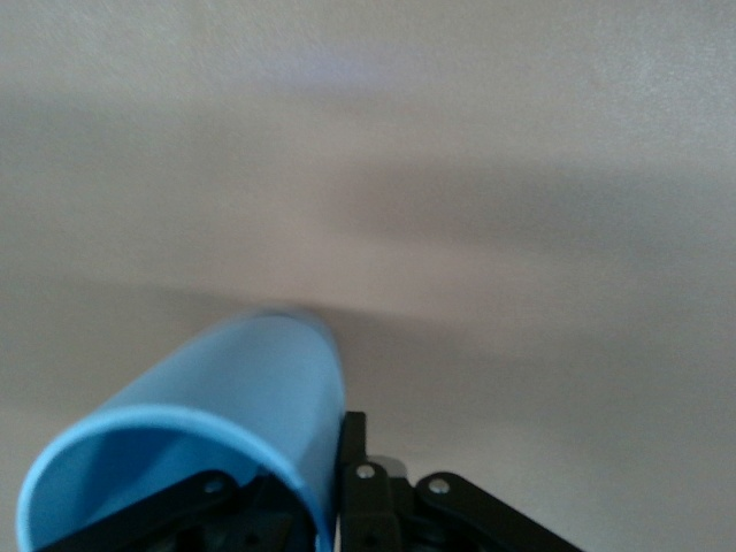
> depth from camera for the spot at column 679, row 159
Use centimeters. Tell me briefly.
Looks like 17 cm.
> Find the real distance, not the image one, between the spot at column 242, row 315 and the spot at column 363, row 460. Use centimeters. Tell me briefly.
They're about 10 cm apart.
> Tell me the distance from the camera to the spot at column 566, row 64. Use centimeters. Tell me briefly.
Close to 16 cm.
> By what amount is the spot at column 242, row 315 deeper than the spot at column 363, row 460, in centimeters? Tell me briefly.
8 cm.
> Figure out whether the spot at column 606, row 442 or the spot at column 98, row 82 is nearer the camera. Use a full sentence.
The spot at column 98, row 82 is closer to the camera.
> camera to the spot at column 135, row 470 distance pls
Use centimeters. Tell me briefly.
15 cm, roughly.
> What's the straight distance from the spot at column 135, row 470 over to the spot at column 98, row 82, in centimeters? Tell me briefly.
They're about 14 cm apart.
